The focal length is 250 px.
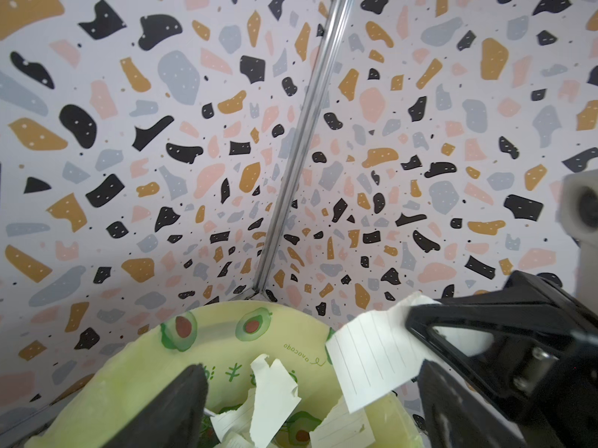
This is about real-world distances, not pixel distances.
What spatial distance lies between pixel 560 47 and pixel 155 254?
709 millimetres

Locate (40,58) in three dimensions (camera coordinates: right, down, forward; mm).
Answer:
(-237, -143, 252)

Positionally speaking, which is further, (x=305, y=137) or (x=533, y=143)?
(x=305, y=137)

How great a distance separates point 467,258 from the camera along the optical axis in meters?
0.46

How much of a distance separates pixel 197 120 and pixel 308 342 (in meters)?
0.34

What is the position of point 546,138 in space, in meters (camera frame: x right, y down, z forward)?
(0.394, -0.128, 0.381)

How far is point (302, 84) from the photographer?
541mm

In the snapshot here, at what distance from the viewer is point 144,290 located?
1.555 feet

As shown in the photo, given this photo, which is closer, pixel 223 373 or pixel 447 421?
pixel 447 421

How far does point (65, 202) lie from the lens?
316 mm

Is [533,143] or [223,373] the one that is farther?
[533,143]

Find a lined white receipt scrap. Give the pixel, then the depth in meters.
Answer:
(375,361), 0.144 meters

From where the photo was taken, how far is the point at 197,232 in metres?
0.51

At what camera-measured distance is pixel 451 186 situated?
1.503 feet

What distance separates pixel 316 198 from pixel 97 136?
1.348 feet

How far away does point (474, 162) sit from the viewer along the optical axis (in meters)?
0.43

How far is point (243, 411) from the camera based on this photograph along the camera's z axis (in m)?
0.28

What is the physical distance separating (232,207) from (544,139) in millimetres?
567
